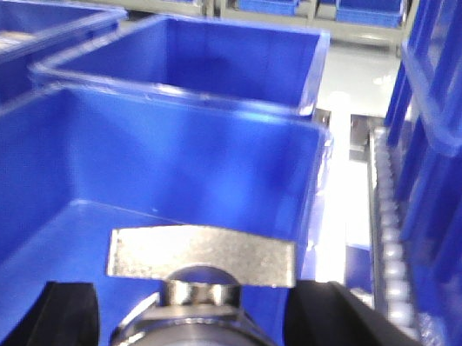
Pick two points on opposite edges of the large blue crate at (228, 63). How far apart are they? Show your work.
Actual span ≈ 34.0 cm
Opposite edges: (76, 47), (321, 74)
Span in the image = √((321 - 76)² + (74 - 47)²) = 246 px
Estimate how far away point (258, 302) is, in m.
0.435
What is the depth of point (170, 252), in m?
0.105
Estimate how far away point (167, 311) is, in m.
0.104
